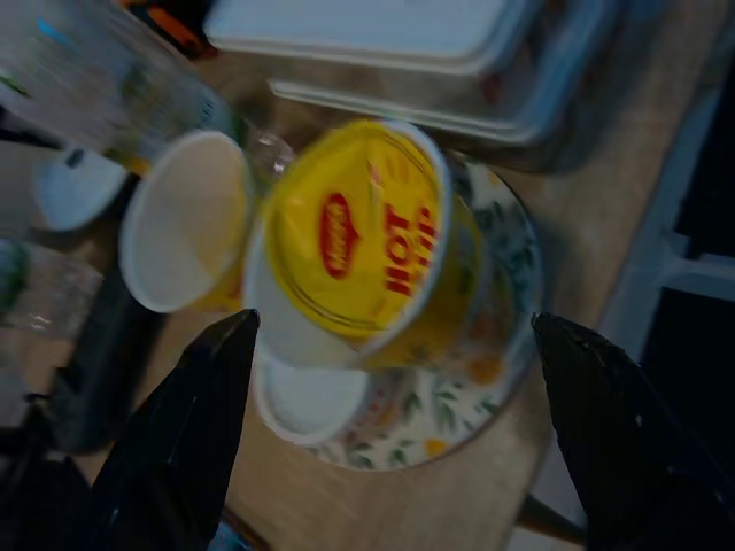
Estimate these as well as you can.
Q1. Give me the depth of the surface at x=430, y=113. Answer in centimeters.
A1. Approx. 26.1 centimeters.

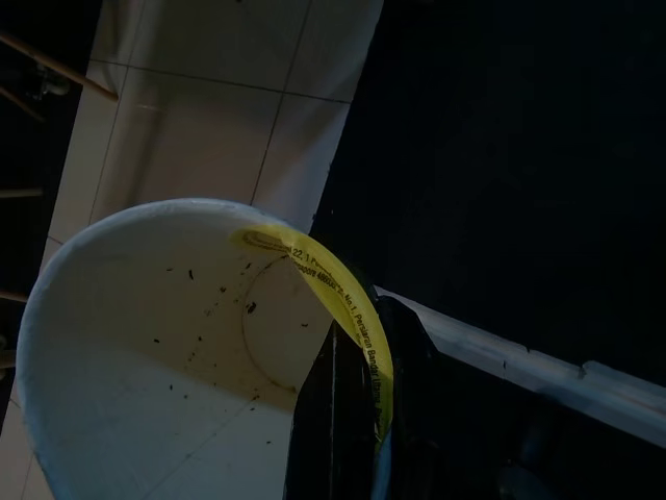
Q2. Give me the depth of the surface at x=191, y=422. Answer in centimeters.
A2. Approx. 12.2 centimeters.

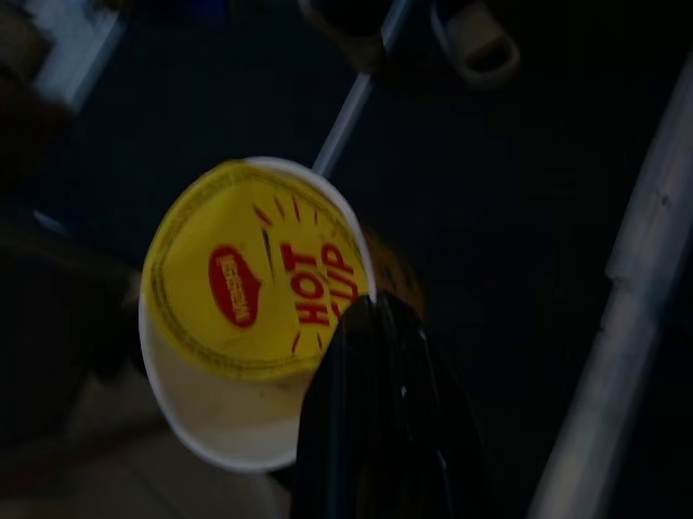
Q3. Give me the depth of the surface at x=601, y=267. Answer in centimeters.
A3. Approx. 50.8 centimeters.

